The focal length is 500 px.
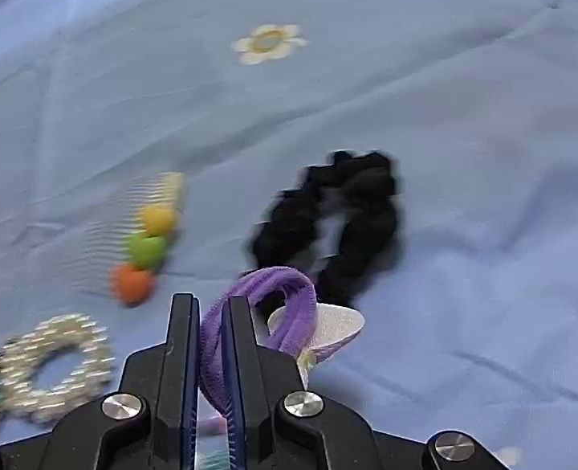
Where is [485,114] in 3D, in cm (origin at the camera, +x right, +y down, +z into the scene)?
(10.1, -5.7, 23.0)

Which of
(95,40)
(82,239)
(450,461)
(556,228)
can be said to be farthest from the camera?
(95,40)

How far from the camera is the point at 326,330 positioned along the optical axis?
0.461 ft

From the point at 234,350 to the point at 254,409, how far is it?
21mm

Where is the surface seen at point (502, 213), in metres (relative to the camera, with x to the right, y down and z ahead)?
(0.091, -0.007, 0.196)

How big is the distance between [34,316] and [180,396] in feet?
0.646

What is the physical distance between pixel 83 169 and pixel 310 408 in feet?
0.886

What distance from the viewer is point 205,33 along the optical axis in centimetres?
35.2

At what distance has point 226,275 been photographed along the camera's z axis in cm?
22.2

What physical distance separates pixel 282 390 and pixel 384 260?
0.123 m

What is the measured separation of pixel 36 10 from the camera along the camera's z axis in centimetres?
51.6

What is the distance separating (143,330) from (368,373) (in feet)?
0.343

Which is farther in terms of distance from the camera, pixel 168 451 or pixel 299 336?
pixel 299 336

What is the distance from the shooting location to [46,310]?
241 mm

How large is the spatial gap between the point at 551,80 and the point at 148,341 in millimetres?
240

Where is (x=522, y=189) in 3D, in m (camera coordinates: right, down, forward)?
(0.103, -0.017, 0.199)

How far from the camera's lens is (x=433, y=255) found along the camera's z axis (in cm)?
19.7

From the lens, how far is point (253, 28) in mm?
337

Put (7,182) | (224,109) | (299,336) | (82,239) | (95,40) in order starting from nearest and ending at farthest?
(299,336), (82,239), (224,109), (7,182), (95,40)

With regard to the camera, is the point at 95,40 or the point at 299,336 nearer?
the point at 299,336

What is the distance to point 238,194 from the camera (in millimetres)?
250

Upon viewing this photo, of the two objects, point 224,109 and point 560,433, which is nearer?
point 560,433

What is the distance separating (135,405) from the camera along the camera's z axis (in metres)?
0.075
